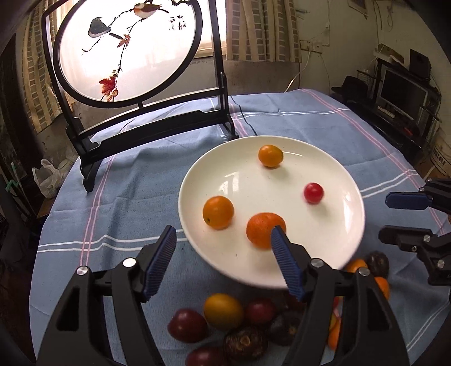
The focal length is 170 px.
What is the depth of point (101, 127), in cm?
28.9
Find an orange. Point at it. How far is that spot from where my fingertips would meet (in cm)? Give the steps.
Where the fingertips would meet: pixel (222, 230), depth ≈ 13.1 cm
Orange: pixel (260, 225), depth ≈ 17.3 cm
Ahead = object depth - fingertip depth = 17.3 - 13.1 = 4.2 cm
Right of the fingertips ≈ 3.9 cm
Down from the fingertips ≈ 0.7 cm
Straight-line distance = √(ahead² + right² + down²) = √(4.2² + 3.9² + 0.7²) = 5.8 cm
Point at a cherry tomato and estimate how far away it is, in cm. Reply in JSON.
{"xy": [313, 192], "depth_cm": 21.2}
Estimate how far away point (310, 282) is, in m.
0.063
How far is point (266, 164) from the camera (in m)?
0.273
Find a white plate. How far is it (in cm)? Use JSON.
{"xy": [329, 228], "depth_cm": 19.4}
